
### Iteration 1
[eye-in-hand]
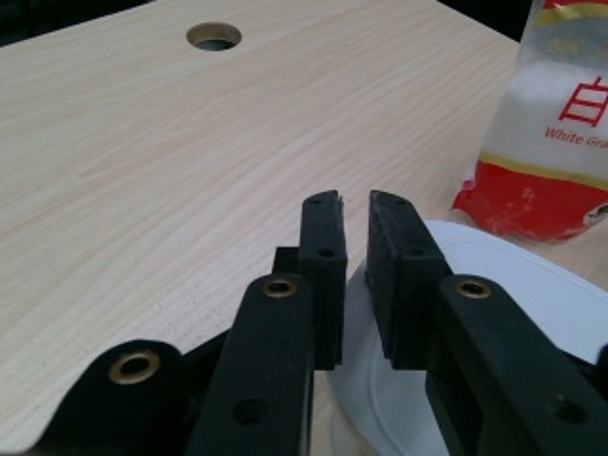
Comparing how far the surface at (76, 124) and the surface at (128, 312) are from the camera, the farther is the surface at (76, 124).
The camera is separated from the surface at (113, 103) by 313 mm.
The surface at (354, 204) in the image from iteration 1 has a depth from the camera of 272 mm.
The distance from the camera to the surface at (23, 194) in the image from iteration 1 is 257 mm.

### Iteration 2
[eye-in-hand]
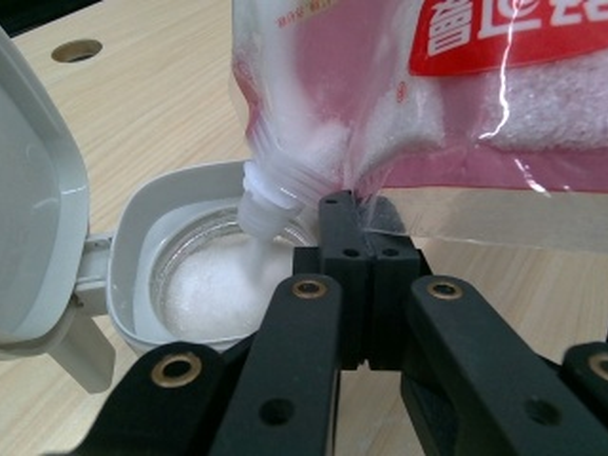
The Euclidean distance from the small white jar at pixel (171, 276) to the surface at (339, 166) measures 74 mm.
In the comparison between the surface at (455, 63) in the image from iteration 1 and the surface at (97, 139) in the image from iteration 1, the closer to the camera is the surface at (97, 139) in the image from iteration 1.
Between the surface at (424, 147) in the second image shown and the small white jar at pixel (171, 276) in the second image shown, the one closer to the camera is the surface at (424, 147) in the second image shown.
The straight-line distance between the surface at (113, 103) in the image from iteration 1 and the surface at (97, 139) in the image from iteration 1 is 40 mm.
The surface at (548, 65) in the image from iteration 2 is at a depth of 70 mm.
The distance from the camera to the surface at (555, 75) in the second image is 69 mm.
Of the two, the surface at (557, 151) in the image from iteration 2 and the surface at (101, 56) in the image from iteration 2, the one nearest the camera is the surface at (557, 151) in the image from iteration 2.
